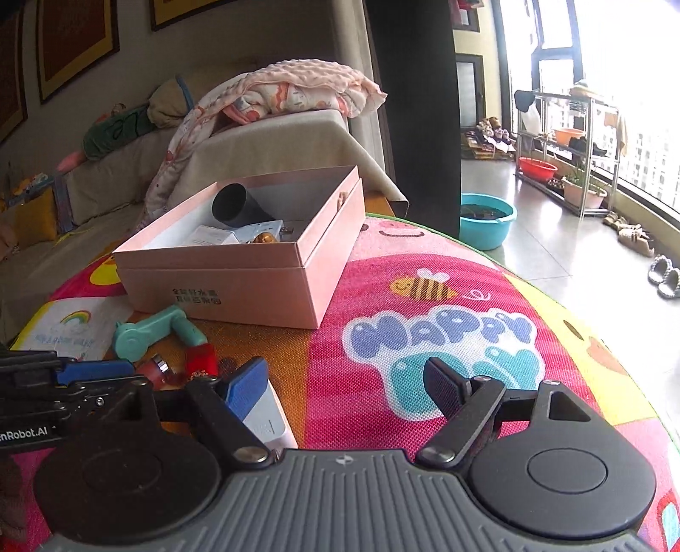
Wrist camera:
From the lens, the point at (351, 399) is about 167 millimeters away.
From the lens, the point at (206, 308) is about 233 millimeters away.
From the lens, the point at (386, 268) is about 272 millimeters away.
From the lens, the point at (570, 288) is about 1048 millimeters away.
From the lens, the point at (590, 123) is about 1209 millimeters away.
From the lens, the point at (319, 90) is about 477 millimeters away.
